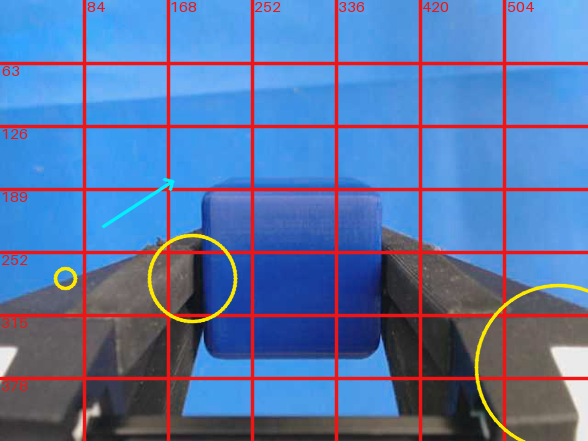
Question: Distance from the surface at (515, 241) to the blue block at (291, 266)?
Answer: It's about 28.1 cm.

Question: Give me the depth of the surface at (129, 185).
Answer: It's about 37.1 cm away.

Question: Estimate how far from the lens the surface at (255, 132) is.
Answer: Estimated at 36.7 cm.

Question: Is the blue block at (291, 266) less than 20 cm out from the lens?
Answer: Yes

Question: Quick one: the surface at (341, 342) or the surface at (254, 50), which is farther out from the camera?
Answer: the surface at (254, 50)

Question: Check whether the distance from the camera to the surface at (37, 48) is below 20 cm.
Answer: No

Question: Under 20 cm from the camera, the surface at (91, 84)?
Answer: No

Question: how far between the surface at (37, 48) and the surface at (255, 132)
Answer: They're about 14.7 cm apart.

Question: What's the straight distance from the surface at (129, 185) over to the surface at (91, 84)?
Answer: It comes to 6.7 cm.

